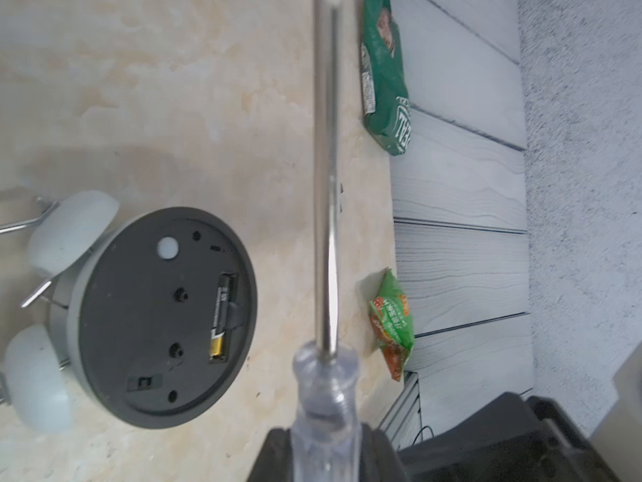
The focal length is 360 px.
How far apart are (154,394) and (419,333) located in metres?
0.586

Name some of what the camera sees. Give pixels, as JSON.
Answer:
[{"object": "screwdriver", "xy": [325, 173]}]

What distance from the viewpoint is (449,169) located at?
633 millimetres

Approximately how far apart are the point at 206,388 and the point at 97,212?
0.367ft

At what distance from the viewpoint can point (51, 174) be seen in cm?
19.1

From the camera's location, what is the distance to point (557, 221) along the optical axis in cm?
66.5

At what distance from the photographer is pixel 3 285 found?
174 mm

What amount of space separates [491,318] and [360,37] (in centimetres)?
52.0

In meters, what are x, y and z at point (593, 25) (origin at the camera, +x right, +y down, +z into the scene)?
(0.457, -0.339, 0.602)

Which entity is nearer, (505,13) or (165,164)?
(165,164)

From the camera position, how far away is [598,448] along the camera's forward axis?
0.517 ft

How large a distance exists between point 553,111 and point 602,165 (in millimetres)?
120

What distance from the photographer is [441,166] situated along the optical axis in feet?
2.075

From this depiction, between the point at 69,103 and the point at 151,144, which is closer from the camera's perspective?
the point at 69,103

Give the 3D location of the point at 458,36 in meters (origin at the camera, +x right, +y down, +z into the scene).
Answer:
(0.228, -0.319, 0.593)

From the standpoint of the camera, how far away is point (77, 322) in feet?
0.512

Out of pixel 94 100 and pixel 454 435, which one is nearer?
pixel 454 435

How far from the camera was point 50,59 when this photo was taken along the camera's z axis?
190 millimetres
